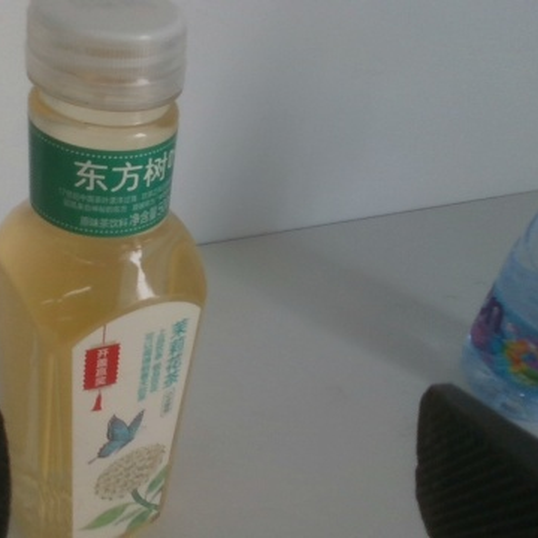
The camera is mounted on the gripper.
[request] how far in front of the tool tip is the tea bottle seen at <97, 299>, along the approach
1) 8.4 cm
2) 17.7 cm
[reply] 1)
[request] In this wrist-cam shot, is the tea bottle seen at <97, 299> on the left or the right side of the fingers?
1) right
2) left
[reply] 2)
